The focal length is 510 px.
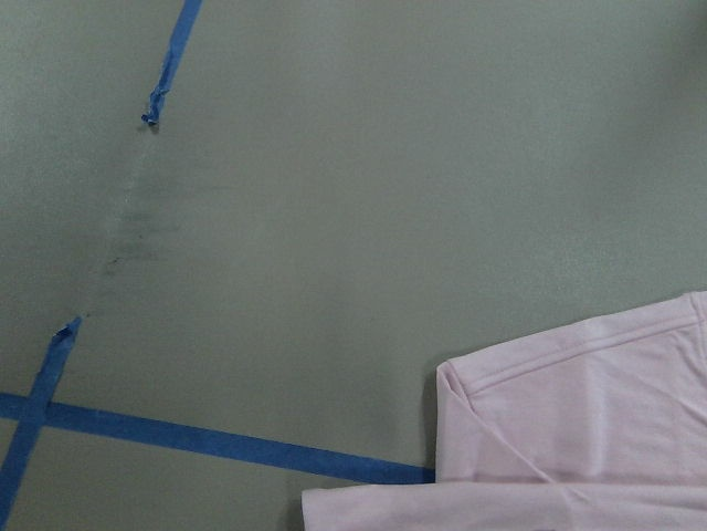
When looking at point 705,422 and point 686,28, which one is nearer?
point 705,422

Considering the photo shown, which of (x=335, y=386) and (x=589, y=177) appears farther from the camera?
(x=589, y=177)

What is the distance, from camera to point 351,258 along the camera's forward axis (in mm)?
254

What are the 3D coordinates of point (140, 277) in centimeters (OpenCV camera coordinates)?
(-10.0, 0.4, 24.2)

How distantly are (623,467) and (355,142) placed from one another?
202 millimetres

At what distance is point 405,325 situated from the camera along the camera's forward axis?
0.243 metres

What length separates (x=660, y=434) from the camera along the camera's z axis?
23.2 centimetres

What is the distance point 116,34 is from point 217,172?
10.9cm

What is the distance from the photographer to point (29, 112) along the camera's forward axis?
270 millimetres

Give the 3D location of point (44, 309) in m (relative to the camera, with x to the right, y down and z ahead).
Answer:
(-0.141, 0.018, 0.233)

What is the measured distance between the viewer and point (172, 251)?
0.248m

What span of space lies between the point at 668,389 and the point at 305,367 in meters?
0.170

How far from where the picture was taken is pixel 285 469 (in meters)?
0.216

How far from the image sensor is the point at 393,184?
0.888ft

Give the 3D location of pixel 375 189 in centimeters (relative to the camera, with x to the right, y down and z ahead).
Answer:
(1.1, -4.1, 26.9)

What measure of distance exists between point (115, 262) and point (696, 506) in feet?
0.929

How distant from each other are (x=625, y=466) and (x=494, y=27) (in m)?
0.255

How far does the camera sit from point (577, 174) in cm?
28.2

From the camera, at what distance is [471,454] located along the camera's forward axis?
0.726 ft

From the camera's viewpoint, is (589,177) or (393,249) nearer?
(393,249)

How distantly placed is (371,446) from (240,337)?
76 millimetres

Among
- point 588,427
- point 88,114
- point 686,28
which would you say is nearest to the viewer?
point 588,427

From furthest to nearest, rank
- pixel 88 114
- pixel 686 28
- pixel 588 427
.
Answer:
pixel 686 28, pixel 88 114, pixel 588 427
